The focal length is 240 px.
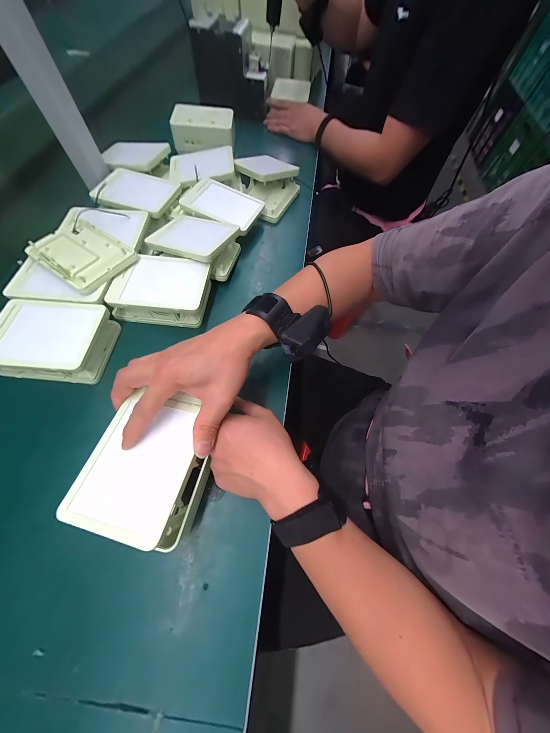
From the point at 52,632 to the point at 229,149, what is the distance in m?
0.775

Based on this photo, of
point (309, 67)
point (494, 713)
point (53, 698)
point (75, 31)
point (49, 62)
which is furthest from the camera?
point (75, 31)

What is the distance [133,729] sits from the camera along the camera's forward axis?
20.6 centimetres

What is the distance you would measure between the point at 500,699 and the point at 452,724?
0.038 m

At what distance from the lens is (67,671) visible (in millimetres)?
216

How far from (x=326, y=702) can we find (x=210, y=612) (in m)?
1.053

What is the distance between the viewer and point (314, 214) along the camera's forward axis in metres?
0.681

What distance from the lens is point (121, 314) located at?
1.204ft

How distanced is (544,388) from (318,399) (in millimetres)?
344

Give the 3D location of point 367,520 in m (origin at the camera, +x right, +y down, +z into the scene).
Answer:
(0.121, 0.203, 0.312)

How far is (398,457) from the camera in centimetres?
26.9

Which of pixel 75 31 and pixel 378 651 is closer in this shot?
pixel 378 651

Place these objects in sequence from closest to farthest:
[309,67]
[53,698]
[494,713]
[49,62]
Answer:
[494,713] < [53,698] < [49,62] < [309,67]

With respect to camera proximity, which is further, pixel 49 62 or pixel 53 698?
pixel 49 62

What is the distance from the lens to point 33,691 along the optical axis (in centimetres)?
20.8

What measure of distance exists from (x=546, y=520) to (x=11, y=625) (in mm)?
452

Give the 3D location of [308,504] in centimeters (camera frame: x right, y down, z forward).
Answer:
(3.0, 12.5, 21.4)

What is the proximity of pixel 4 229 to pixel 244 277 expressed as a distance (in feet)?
2.874

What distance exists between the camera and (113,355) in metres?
0.368

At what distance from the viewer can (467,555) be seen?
194 mm

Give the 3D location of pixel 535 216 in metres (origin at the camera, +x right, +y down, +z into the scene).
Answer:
(0.192, -0.110, 0.175)

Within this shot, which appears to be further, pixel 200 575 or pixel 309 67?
pixel 309 67

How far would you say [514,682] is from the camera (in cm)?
16.4
